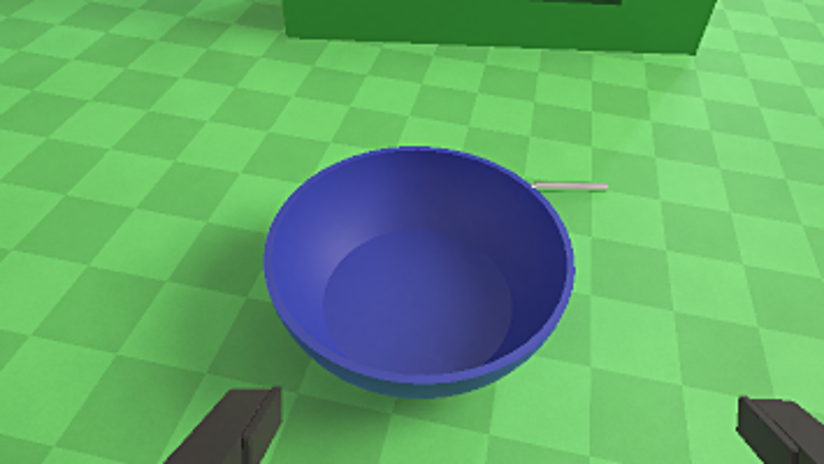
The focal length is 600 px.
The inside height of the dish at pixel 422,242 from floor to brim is 23 mm.
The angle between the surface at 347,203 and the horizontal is 65°.
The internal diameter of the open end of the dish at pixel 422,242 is 72 mm.
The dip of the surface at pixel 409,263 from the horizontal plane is 0°.
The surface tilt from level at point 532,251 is 63°.
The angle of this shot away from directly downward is 43°.
